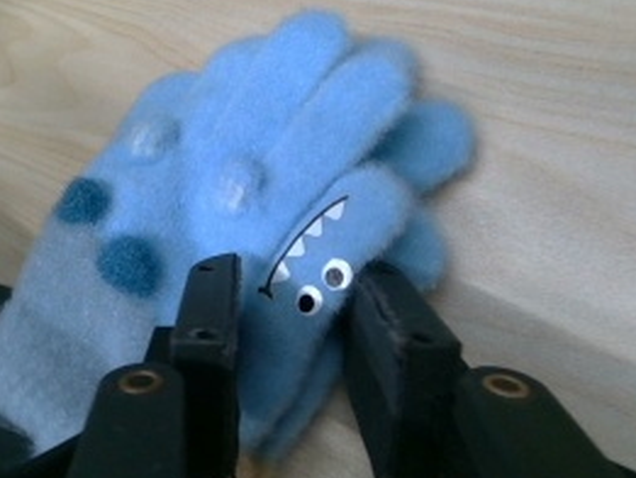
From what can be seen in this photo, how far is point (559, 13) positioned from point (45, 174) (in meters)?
0.150

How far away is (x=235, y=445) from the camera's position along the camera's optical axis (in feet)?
0.249

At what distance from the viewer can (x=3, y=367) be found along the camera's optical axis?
0.108 meters

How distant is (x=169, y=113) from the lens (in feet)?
0.422

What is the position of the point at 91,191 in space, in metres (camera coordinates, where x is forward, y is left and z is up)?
(0.118, 0.053, 0.011)

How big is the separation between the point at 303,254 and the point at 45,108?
129 millimetres

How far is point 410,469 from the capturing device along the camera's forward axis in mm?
73

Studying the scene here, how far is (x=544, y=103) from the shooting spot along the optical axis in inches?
4.73

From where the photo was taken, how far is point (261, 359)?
0.340 ft

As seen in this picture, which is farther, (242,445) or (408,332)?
(242,445)

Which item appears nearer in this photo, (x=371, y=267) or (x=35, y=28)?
(x=371, y=267)

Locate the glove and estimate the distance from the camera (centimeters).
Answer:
(235, 210), 11.1 centimeters

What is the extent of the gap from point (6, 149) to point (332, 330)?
0.144 m

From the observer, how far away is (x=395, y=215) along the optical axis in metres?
0.104

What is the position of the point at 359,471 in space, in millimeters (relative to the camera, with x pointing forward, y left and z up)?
(104, -8, -45)

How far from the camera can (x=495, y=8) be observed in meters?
0.133

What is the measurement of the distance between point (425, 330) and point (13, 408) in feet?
0.294

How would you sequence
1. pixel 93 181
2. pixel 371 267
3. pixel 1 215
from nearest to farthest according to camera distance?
pixel 371 267, pixel 93 181, pixel 1 215
